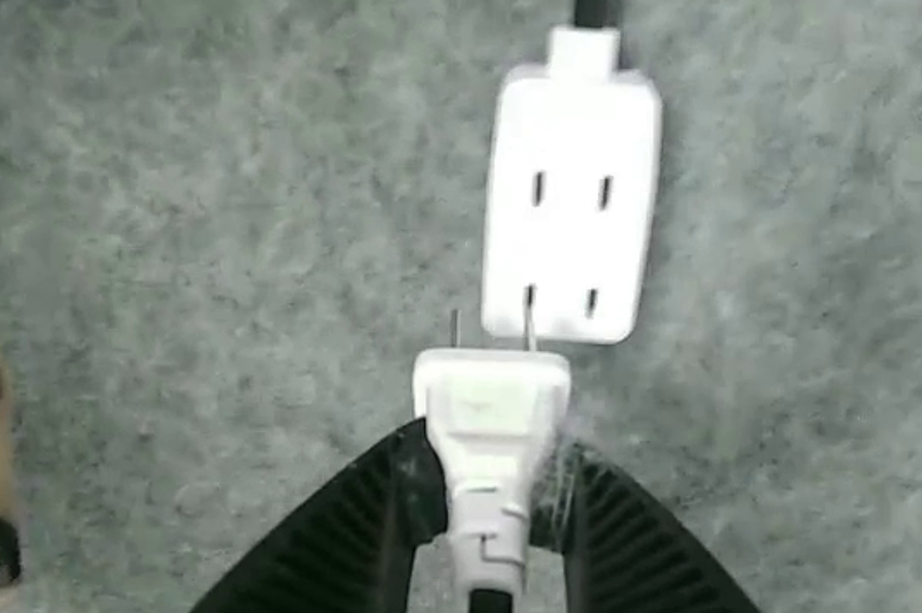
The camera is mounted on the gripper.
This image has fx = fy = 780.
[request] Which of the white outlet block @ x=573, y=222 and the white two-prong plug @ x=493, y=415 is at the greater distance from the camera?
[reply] the white outlet block
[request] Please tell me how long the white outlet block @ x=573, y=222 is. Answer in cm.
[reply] 6.2 cm
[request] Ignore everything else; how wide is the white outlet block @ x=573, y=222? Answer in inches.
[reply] 1.3 in
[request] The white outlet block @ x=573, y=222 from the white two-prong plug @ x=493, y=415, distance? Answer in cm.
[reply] 5.0 cm
